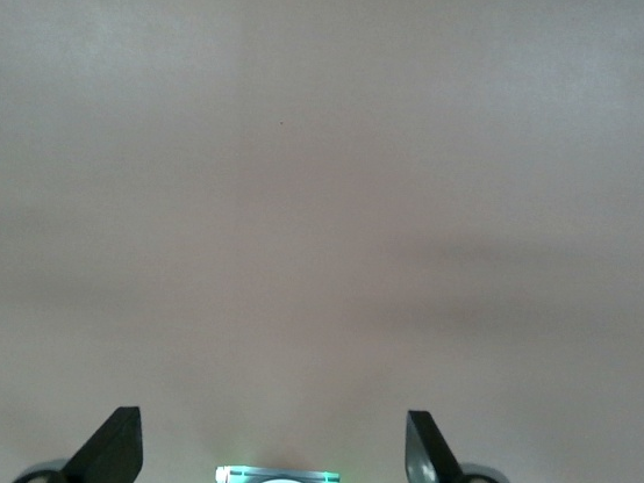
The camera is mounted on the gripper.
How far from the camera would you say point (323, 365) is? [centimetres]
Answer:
~65.4 cm
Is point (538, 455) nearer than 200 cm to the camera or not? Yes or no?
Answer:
yes
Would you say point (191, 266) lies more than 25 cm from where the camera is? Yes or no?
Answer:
yes
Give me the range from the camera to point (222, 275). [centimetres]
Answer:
~61.4 cm
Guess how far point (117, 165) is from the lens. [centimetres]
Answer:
~57.1 cm
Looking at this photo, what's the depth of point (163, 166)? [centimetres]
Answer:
~57.3 cm
